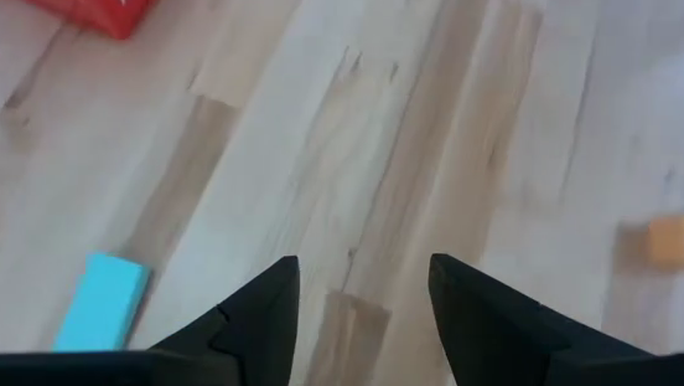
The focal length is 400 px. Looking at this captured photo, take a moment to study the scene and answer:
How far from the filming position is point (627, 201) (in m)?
0.287

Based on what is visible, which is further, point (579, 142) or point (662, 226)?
point (579, 142)

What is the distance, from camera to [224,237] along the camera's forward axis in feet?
0.768

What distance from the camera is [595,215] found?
28.0cm

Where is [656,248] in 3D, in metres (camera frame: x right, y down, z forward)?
(0.208, 0.037, 0.270)

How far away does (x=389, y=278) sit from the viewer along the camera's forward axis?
0.800 feet

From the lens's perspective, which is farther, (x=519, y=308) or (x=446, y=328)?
(x=446, y=328)

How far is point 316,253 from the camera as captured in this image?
24.1 cm

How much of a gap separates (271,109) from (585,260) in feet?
0.753

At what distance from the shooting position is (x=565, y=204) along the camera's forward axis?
0.279m

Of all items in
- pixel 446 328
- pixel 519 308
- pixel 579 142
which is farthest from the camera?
pixel 579 142

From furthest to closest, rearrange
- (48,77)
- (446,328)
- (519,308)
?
(48,77)
(446,328)
(519,308)

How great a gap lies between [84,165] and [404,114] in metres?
0.204

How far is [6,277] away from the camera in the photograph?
208 mm

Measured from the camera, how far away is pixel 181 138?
24.7 centimetres

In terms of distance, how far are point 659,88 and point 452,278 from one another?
0.338 m

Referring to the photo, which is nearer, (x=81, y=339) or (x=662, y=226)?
(x=81, y=339)

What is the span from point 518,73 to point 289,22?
0.564ft

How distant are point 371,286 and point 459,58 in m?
0.177

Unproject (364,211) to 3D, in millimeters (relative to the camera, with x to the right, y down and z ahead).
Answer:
(14, 12, 253)

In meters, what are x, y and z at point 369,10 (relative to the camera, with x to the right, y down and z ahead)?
(0.020, -0.133, 0.298)

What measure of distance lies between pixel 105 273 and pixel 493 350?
199mm

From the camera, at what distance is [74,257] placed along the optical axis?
217mm
